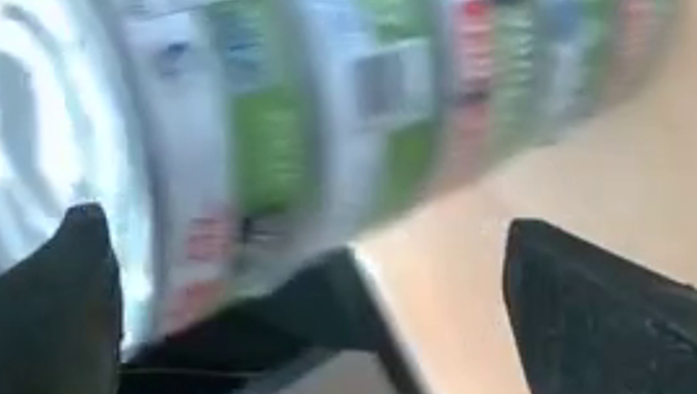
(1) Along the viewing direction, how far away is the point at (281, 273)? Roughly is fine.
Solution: around 15 centimetres
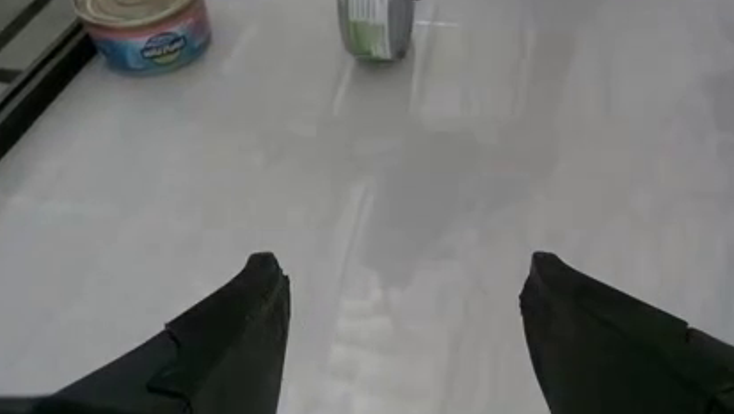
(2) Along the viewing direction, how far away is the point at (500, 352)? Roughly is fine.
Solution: around 26 centimetres
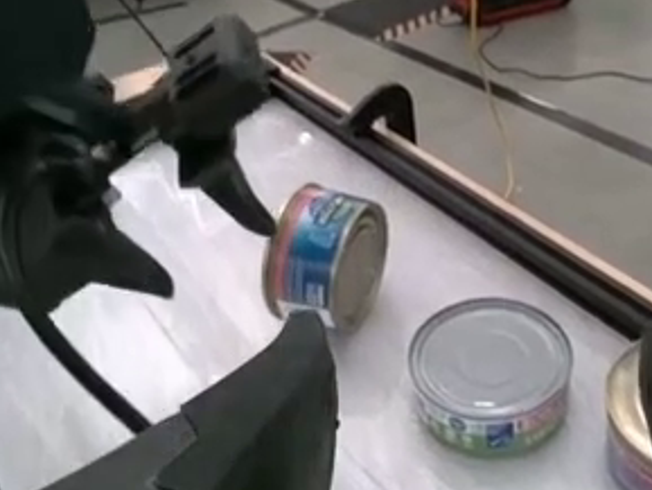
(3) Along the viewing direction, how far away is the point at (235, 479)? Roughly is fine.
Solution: around 7 centimetres
